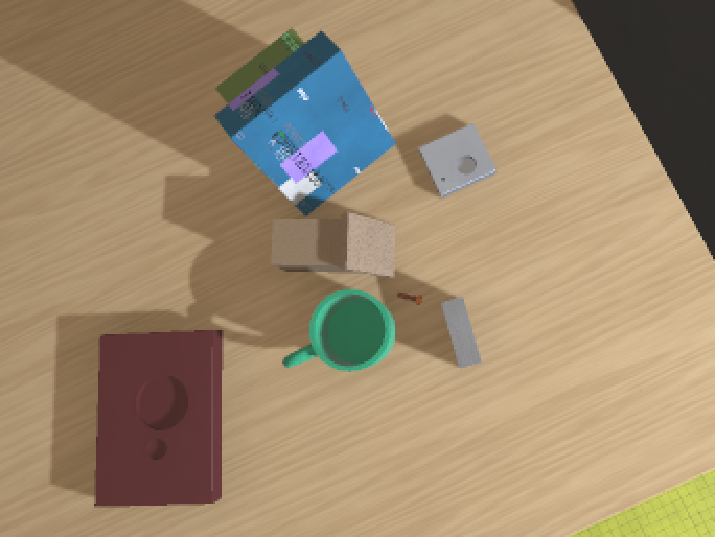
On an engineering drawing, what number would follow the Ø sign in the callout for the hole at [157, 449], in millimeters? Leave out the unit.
19
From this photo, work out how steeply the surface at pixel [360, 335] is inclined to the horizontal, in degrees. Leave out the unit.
0
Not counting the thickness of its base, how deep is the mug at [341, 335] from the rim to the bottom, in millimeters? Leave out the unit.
55
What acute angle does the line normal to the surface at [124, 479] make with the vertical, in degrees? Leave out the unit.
0
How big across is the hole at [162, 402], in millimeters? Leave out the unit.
52
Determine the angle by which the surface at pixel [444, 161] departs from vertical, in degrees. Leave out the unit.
90
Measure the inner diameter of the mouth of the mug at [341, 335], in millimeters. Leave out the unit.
65
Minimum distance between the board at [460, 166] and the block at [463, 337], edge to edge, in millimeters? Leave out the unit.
103
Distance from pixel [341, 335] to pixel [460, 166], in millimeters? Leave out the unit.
205
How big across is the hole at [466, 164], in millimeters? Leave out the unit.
19
